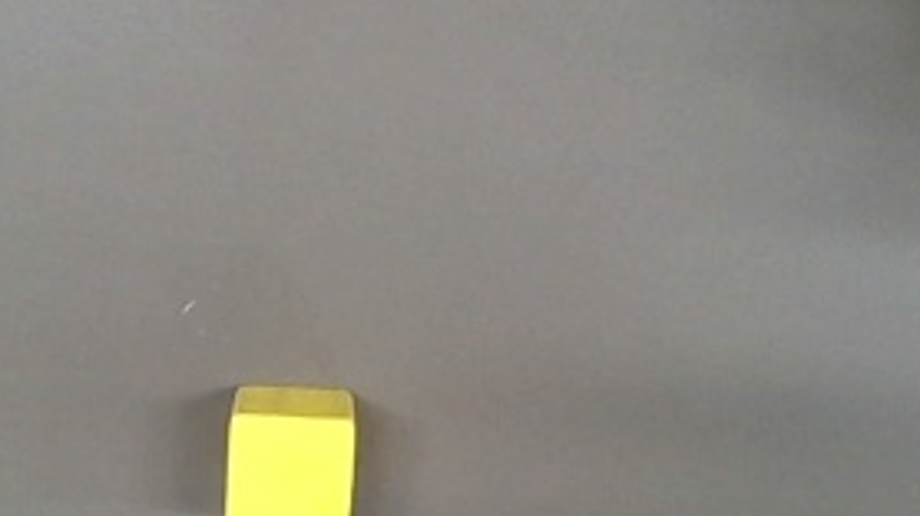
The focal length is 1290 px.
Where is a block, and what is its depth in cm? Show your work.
Position in the image: (289, 458)
Endpoints: (225, 458), (354, 466)
Size in pixels = √((354 - 225)² + (466 - 458)²) = 129 px
True size ≈ 5.0 cm
Depth = focal length × true size / size in pixels = 1290 × 5.0 / 129 = 50.0 cm
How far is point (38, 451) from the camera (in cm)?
55.0
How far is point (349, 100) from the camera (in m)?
0.530
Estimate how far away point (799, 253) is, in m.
0.537
